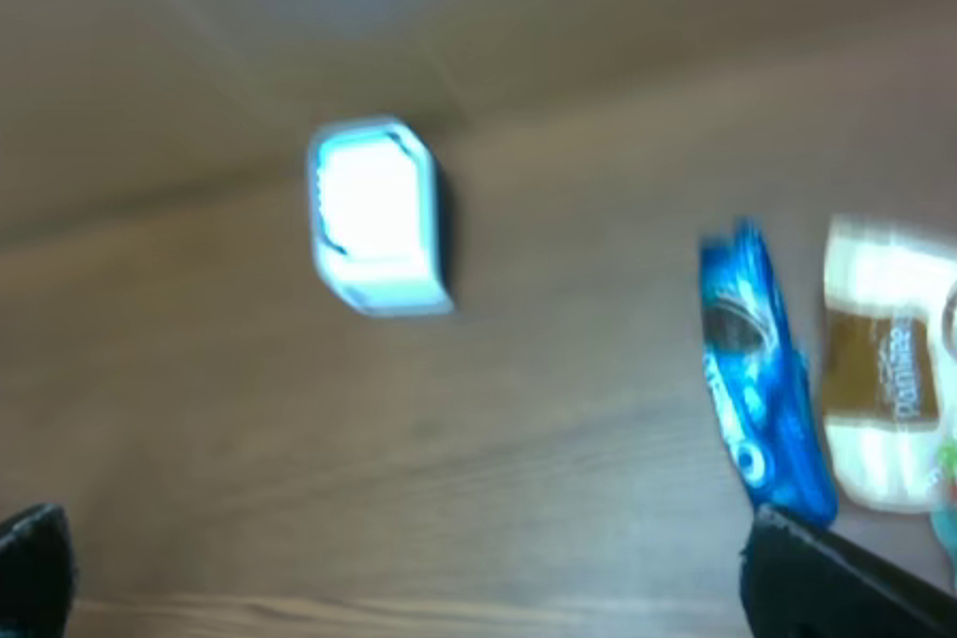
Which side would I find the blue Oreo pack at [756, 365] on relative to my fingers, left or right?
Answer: right
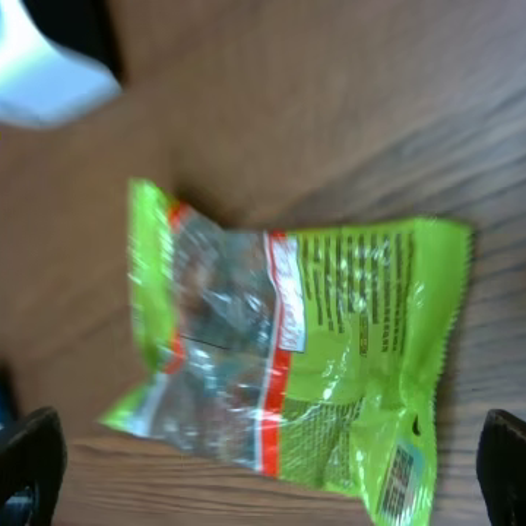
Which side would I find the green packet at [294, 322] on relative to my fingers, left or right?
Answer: right
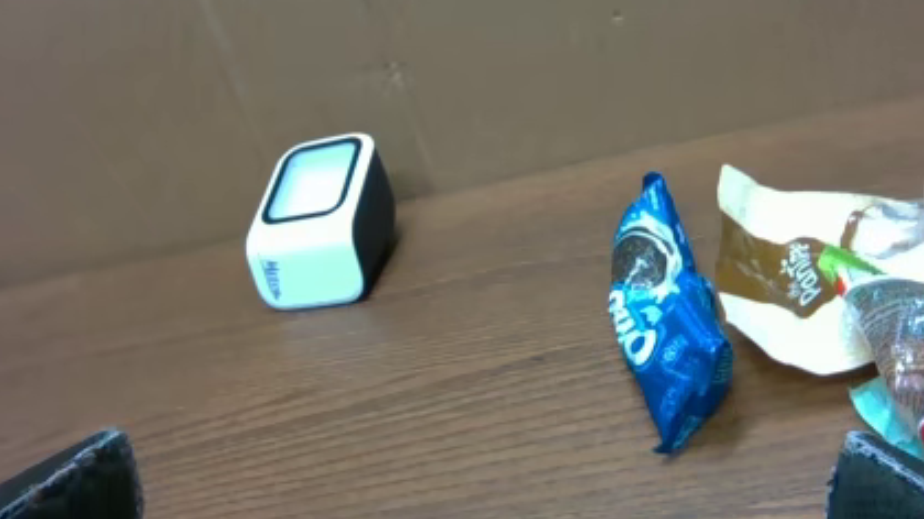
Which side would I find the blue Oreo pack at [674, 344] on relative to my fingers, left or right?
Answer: right
